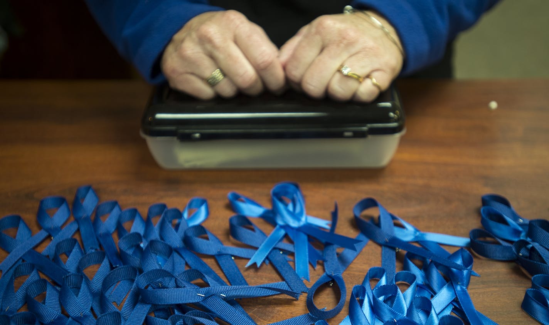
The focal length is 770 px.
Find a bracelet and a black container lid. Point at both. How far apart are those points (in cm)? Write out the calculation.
Bracelet: at (376, 24), depth ≈ 60.4 cm
Black container lid: at (268, 116), depth ≈ 57.6 cm
Gap across the image ≈ 11.2 cm
Depth gap = 60.4 − 57.6 = 2.8 cm
Total distance = √(gap across the image² + depth gap²) = √(11.2² + 2.8²) = 11.5 cm
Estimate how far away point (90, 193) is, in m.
0.583
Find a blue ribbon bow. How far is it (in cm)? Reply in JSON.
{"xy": [289, 225], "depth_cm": 55.8}
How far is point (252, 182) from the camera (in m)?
0.602
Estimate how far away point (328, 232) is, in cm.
54.8
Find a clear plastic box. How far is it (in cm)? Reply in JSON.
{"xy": [270, 130], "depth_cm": 57.5}
